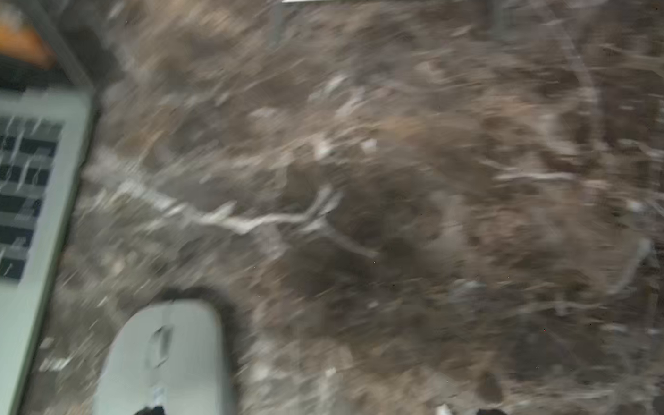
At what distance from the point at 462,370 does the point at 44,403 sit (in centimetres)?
24.9

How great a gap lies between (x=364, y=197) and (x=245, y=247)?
82mm

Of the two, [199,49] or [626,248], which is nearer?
[626,248]

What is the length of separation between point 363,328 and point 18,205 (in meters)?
0.229

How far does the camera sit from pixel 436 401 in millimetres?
177

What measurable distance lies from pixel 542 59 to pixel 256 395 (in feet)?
0.914

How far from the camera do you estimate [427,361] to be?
0.598ft

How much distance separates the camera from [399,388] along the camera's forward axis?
0.178 metres

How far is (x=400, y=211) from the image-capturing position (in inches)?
8.12

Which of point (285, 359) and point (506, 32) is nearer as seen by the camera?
point (285, 359)

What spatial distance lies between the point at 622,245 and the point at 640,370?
6.8cm

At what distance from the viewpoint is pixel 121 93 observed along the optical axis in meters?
0.224

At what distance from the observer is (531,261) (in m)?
0.199

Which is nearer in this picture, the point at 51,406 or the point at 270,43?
the point at 51,406

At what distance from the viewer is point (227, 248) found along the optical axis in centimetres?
19.7

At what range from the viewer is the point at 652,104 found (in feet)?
0.753

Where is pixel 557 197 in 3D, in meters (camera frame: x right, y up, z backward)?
(0.142, 0.005, -0.211)

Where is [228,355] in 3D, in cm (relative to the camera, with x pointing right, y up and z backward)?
(-6.3, -8.3, -18.0)

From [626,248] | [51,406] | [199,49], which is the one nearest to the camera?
[51,406]

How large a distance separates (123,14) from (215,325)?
8.83 inches

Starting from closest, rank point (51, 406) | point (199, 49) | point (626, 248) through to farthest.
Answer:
1. point (51, 406)
2. point (626, 248)
3. point (199, 49)

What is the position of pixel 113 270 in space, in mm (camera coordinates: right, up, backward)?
(-139, -38, -191)

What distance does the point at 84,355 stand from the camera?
0.582ft
